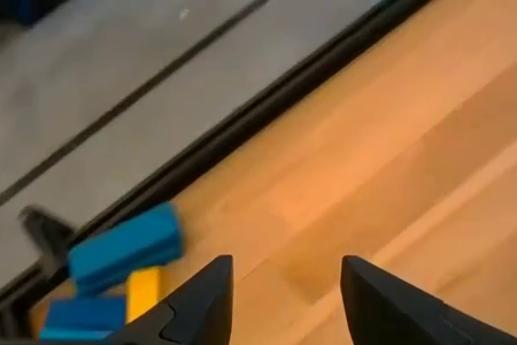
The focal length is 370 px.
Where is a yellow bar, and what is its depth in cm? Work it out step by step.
Position in the image: (144, 291)
Edges: (126, 294), (159, 294)
Size in the image = 159 - 126 = 33 px
Actual size ≈ 2.6 cm
Distance from the camera = focal length × actual size / size in the image = 370 × 2.6 / 33 = 29.2 cm
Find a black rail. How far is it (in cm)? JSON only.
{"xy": [253, 115], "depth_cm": 32.1}
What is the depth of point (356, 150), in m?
0.297
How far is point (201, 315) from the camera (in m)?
0.068
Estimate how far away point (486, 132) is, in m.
0.274
